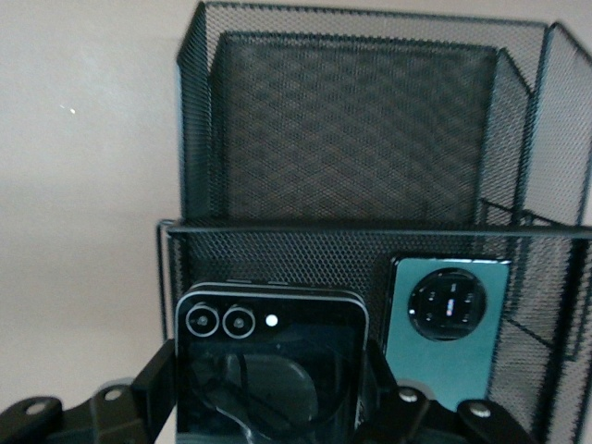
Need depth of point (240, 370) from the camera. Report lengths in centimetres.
Roughly 14.2 cm.

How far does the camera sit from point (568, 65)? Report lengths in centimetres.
Roughly 22.9 cm.

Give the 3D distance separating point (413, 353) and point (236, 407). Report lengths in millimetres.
Roughly 121 mm.

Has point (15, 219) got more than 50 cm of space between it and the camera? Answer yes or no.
No.

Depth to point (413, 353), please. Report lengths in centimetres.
Roughly 21.8 cm.

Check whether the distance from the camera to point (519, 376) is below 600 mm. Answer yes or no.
Yes.

